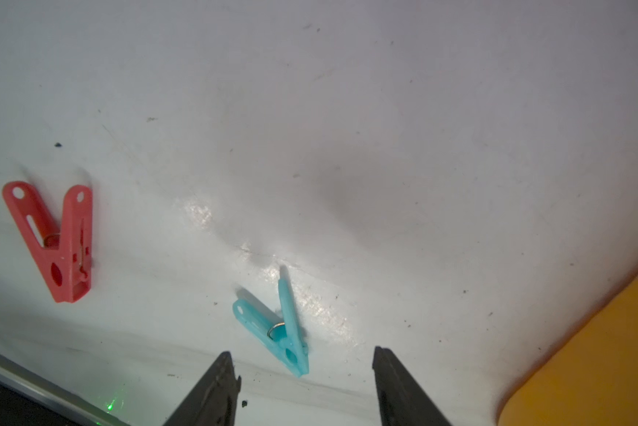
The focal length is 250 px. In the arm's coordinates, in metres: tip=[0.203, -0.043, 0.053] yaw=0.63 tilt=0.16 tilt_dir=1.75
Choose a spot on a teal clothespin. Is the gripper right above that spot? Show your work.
Teal clothespin: at (281, 337)
Where the gripper would land: (290, 292)
Gap right in the picture: about -0.006 m
Gap up in the picture: about -0.025 m
Picture right, in the arm's axes = (cos(yaw), sin(yaw)) = (cos(0.63), sin(0.63)) = (0.808, 0.589)
Picture up, in the arm's axes = (-sin(yaw), cos(yaw)) = (-0.589, 0.808)
Move = gap right * picture right + gap up * picture up = -0.006 * (0.808, 0.589) + (-0.025) * (-0.589, 0.808) = (0.010, -0.024) m
Target = tip + move = (0.203, -0.043) + (0.010, -0.024) = (0.213, -0.067) m
Distance to move = sqrt(0.010^2 + (-0.024)^2) = 0.026 m
Lined up (within 0.02 m)? 0.026 >= 0.02, so no
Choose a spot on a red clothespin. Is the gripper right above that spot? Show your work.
Red clothespin: at (62, 256)
Where the gripper would land: (290, 292)
Gap right in the picture: about -0.105 m
Gap up in the picture: about 0.027 m
Picture right, in the arm's axes = (cos(yaw), sin(yaw)) = (cos(0.63), sin(0.63)) = (0.808, 0.589)
Picture up, in the arm's axes = (-sin(yaw), cos(yaw)) = (-0.589, 0.808)
Move = gap right * picture right + gap up * picture up = -0.105 * (0.808, 0.589) + 0.027 * (-0.589, 0.808) = (-0.101, -0.040) m
Target = tip + move = (0.203, -0.043) + (-0.101, -0.040) = (0.102, -0.083) m
Distance to move = sqrt((-0.101)^2 + (-0.040)^2) = 0.109 m
Lined up (within 0.02 m)? 0.109 >= 0.02, so no
